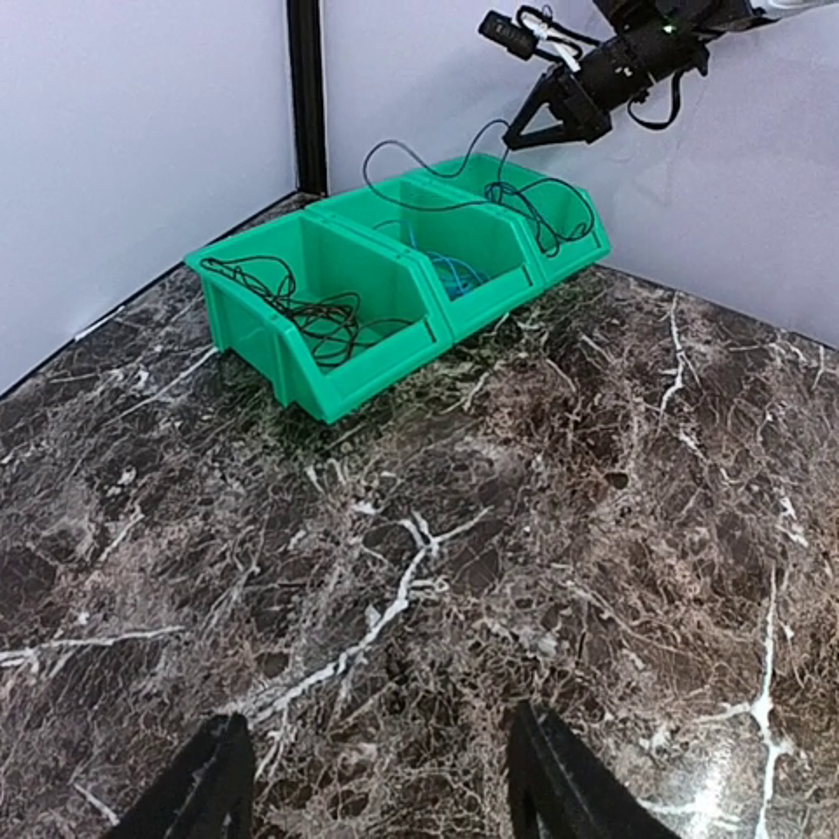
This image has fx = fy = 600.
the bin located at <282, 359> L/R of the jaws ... Left
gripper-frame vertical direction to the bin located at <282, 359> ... Down
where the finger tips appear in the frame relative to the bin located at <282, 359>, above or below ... Below
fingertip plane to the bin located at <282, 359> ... 12.5 in
